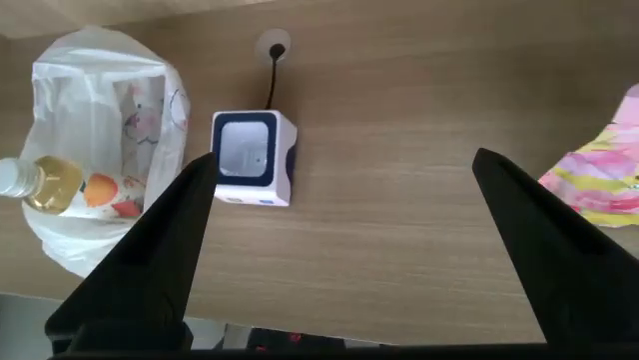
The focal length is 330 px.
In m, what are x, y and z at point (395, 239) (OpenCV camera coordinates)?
(0.091, 0.070, 0.376)

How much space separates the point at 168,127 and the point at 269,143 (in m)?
0.160

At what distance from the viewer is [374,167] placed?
0.401 metres

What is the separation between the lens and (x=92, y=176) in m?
0.381

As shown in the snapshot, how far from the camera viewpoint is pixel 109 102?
1.636 feet

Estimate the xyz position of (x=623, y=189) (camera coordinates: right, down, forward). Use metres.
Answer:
(0.230, 0.008, 0.241)

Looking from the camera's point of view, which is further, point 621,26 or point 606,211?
point 621,26

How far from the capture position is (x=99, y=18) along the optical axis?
0.565 metres

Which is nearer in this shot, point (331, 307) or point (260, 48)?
point (331, 307)

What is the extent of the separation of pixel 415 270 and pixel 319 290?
113 millimetres

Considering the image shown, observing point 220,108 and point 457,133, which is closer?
point 457,133

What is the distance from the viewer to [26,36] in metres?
0.636

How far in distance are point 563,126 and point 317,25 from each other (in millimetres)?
339

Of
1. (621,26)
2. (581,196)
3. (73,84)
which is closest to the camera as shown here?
(581,196)

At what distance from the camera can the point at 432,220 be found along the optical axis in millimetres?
370

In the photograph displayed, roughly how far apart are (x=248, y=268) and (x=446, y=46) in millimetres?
380

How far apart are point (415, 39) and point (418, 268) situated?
0.291m

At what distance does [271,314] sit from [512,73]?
0.409m

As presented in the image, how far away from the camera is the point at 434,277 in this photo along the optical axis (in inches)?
13.99

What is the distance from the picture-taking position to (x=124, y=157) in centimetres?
50.3

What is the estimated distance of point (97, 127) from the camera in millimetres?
502

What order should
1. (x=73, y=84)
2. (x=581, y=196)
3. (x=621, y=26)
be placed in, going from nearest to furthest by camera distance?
(x=581, y=196), (x=621, y=26), (x=73, y=84)

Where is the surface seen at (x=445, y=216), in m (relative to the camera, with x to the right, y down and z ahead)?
(0.146, 0.043, 0.367)
